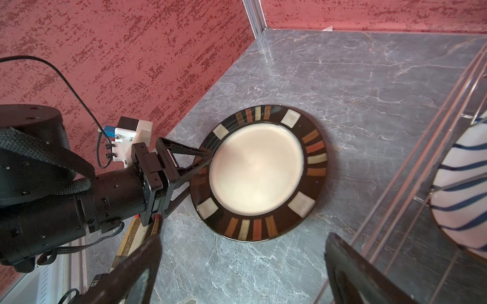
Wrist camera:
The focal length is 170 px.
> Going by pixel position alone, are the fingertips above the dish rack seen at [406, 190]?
no
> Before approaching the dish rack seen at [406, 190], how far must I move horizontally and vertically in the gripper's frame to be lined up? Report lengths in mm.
right by 196 / down by 44
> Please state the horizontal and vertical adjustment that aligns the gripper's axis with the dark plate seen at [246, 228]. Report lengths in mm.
right by 10 / down by 110
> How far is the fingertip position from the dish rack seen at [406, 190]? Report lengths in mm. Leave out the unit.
221
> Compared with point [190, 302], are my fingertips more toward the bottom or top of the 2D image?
top
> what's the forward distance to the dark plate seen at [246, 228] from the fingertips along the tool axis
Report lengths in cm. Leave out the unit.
10.0
